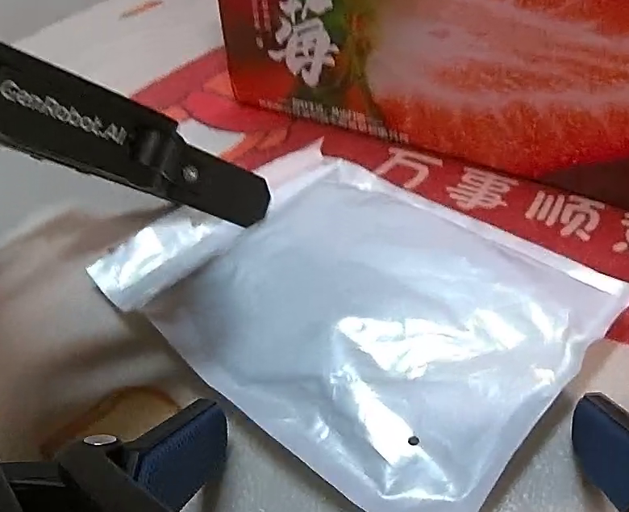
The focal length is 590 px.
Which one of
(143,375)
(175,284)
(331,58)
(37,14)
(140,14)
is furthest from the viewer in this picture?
(37,14)

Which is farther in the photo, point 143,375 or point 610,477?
point 143,375

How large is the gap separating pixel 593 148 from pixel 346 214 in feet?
0.320

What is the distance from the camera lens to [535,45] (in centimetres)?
19.9

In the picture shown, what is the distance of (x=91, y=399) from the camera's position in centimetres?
17.4

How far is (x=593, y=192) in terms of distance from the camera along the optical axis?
0.722ft

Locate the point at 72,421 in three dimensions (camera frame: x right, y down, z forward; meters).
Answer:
(-0.075, 0.049, 0.168)

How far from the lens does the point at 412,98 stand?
248 millimetres

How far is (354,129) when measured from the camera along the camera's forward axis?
0.280 meters

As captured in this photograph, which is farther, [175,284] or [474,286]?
[175,284]

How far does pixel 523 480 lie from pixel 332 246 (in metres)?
0.092

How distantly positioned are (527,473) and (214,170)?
0.122 meters

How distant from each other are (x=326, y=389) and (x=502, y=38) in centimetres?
14.4

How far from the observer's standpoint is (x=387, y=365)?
141mm

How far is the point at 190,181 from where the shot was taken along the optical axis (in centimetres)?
17.0

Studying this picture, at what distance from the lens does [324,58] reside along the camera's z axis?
0.265 meters

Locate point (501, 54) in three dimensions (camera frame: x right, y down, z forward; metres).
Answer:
(0.069, -0.076, 0.210)

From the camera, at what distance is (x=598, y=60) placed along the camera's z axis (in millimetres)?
187

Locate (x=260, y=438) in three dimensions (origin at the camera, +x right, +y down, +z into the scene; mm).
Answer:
(-15, 49, 157)

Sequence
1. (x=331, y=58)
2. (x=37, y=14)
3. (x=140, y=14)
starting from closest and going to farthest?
(x=331, y=58) → (x=140, y=14) → (x=37, y=14)

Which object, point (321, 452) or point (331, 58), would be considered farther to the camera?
point (331, 58)

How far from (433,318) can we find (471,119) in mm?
119

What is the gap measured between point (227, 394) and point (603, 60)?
0.166m
